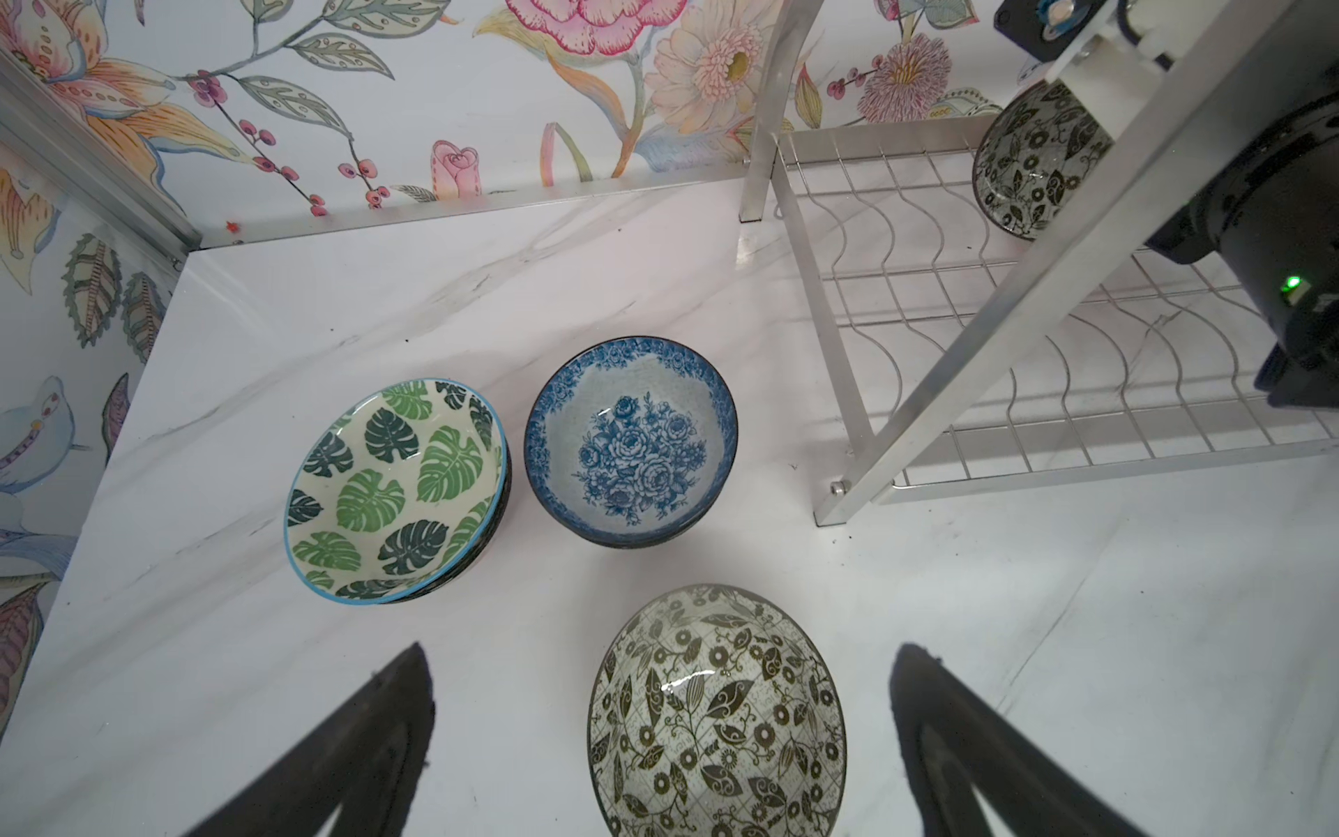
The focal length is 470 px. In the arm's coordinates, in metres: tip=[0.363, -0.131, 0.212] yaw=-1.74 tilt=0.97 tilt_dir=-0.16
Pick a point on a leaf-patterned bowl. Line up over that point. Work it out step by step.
Leaf-patterned bowl: at (713, 725)
Where the gripper would land: (667, 678)
Gap right in the image ~ 0.023 m
Gap up in the image ~ -0.019 m
Image right, in the arm's axes = (cos(yaw), sin(yaw)) = (cos(-1.74), sin(-1.74)) = (-0.168, -0.986)
Image up, in the arm's axes = (-sin(yaw), cos(yaw)) = (0.986, -0.168)
Move = gap right * image right + gap up * image up = 0.023 * (-0.168, -0.986) + (-0.019) * (0.986, -0.168) = (-0.023, -0.019) m
Goal = tip + move = (0.363, -0.131) + (-0.023, -0.019) = (0.340, -0.150) m
Length of the move = sqrt((-0.023)**2 + (-0.019)**2) = 0.030 m
Lined up before moving (within 0.02 m)? 0.030 >= 0.02, so no
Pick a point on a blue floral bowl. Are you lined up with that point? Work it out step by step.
Blue floral bowl: at (634, 423)
Where the gripper would land: (667, 678)
Gap right in the image ~ -0.021 m
Gap up in the image ~ 0.137 m
Image right, in the arm's axes = (cos(yaw), sin(yaw)) = (cos(-1.74), sin(-1.74)) = (-0.168, -0.986)
Image up, in the arm's axes = (-sin(yaw), cos(yaw)) = (0.986, -0.168)
Move = gap right * image right + gap up * image up = -0.021 * (-0.168, -0.986) + 0.137 * (0.986, -0.168) = (0.139, -0.002) m
Goal = tip + move = (0.363, -0.131) + (0.139, -0.002) = (0.502, -0.133) m
Length of the move = sqrt(0.139**2 + (-0.002)**2) = 0.139 m
Lined up (within 0.02 m)? 0.139 >= 0.02, so no
